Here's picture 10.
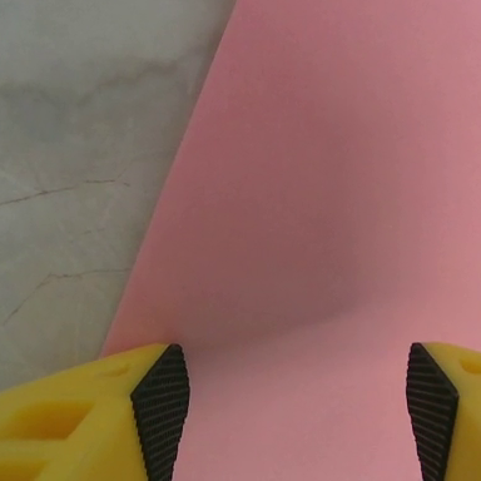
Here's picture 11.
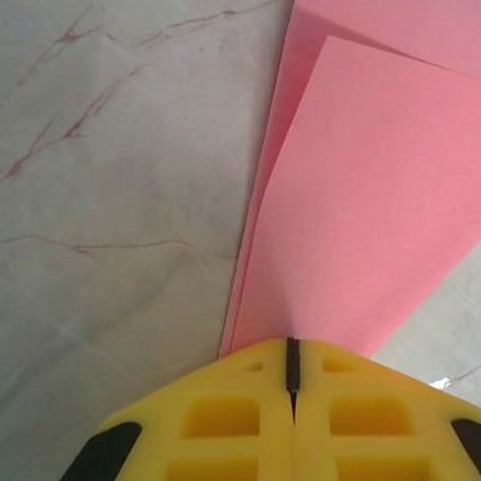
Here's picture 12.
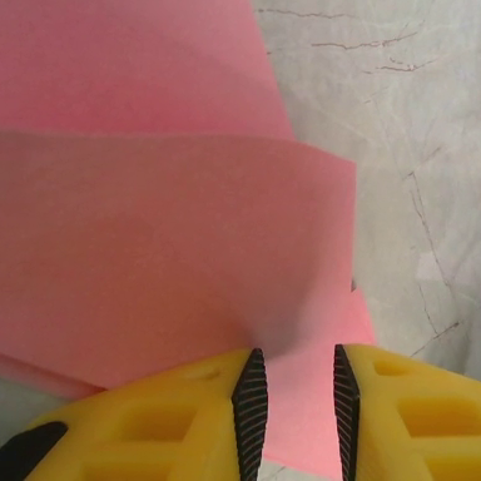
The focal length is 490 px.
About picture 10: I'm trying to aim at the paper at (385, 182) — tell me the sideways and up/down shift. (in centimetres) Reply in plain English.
Needs 2 centimetres right and 3 centimetres up to point at the paper at (385, 182).
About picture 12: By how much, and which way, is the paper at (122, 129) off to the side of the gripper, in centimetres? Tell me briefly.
Roughly 2 centimetres left.
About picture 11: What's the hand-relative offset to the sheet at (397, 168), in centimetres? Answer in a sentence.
The move is 2 centimetres right, 3 centimetres up and 2 centimetres forward.
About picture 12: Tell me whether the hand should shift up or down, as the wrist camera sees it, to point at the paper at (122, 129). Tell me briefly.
Direction: up.
